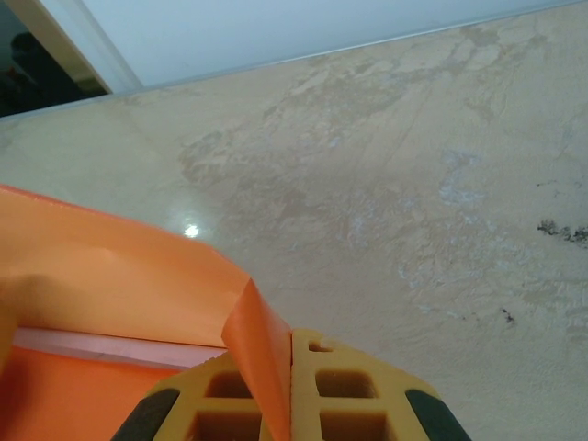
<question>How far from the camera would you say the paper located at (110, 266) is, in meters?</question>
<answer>0.106 m</answer>
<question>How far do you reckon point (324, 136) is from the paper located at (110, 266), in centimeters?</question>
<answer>28.4 cm</answer>
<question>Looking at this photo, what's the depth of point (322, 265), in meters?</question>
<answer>0.278 m</answer>
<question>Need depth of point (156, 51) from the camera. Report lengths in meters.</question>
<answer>0.556 m</answer>
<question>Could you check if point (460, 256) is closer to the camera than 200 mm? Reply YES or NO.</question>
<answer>NO</answer>
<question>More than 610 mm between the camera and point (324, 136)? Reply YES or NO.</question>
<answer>NO</answer>
